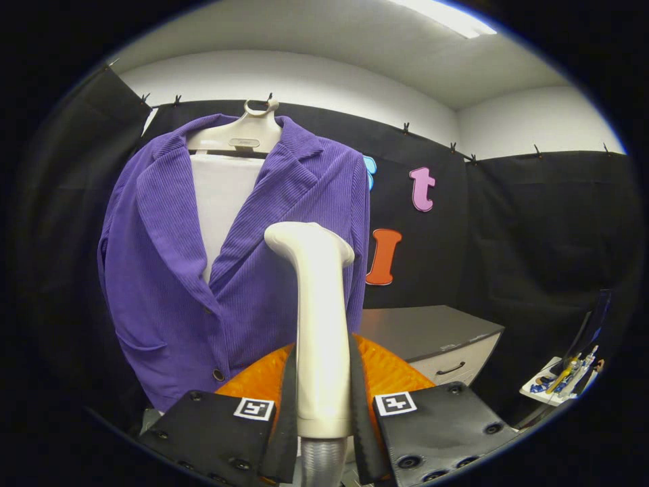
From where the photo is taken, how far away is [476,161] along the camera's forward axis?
1.22 m

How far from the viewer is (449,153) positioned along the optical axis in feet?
4.06

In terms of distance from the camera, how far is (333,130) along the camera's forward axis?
3.368ft

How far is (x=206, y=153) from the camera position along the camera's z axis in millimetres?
292

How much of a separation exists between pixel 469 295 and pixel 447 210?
62.3 cm

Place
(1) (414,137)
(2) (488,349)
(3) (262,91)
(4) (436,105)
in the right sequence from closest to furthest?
1. (2) (488,349)
2. (1) (414,137)
3. (3) (262,91)
4. (4) (436,105)

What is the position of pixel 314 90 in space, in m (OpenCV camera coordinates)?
(-0.086, -1.456, 1.416)

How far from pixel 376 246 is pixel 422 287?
1.345 ft

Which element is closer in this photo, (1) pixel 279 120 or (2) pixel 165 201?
(2) pixel 165 201

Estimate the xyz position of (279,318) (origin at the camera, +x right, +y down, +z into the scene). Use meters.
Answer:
(-0.059, 0.113, 0.272)

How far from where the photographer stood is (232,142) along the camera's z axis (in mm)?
293

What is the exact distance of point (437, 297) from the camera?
3.832 ft

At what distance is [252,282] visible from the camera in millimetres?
264

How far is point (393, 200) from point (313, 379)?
1.12m

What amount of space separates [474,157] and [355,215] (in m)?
1.57

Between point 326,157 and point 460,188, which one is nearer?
point 326,157

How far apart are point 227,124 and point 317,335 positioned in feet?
1.29

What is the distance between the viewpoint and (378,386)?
7.1 cm

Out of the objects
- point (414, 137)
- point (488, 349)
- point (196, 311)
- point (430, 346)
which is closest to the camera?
point (196, 311)

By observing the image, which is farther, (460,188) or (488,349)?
(460,188)

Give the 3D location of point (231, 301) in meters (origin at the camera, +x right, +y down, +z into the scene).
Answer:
(-0.118, 0.083, 0.254)

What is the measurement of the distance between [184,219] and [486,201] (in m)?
1.56

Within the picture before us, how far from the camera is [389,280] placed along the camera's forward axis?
1.08 m
